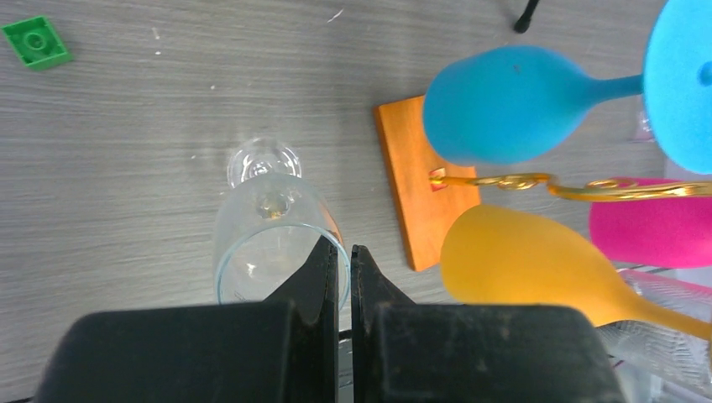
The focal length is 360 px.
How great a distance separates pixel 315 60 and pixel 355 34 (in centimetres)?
6.0

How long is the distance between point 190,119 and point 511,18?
0.452 meters

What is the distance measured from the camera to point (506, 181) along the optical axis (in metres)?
0.351

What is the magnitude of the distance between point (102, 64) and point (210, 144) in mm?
115

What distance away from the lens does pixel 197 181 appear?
1.212ft

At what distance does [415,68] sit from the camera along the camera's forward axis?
45.7 centimetres

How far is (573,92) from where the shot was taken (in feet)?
0.618

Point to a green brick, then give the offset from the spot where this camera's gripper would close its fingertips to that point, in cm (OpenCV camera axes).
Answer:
(36, 43), offset (-26.1, -15.0, 14.9)

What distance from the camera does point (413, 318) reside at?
0.034 m

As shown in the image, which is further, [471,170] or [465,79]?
[471,170]

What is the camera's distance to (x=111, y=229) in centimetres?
34.3

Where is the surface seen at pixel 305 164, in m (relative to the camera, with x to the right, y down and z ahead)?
(-0.057, -0.042, 0.412)

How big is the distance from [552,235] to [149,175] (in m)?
0.353

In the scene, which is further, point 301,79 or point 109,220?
point 301,79

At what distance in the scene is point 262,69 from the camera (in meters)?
0.383

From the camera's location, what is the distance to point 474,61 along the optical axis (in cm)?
23.0

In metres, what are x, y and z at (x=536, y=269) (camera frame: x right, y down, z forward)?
(0.111, 0.042, 0.222)

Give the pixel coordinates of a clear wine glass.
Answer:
(268,225)

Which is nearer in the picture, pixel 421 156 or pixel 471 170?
pixel 421 156
